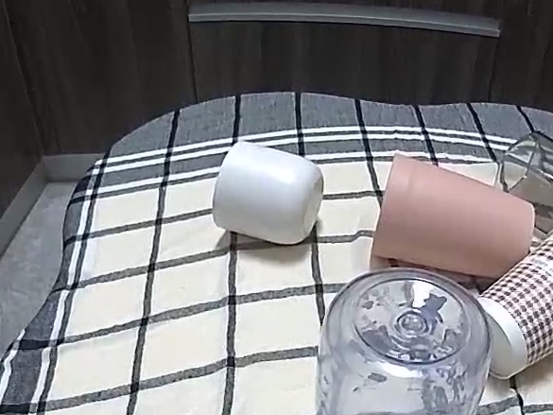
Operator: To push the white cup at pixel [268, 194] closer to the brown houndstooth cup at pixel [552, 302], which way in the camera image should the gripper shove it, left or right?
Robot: right
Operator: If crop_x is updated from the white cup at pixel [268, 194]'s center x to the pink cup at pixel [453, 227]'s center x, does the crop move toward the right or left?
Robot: right
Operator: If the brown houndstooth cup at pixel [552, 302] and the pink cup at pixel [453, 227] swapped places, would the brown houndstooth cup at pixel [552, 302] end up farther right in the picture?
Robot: no
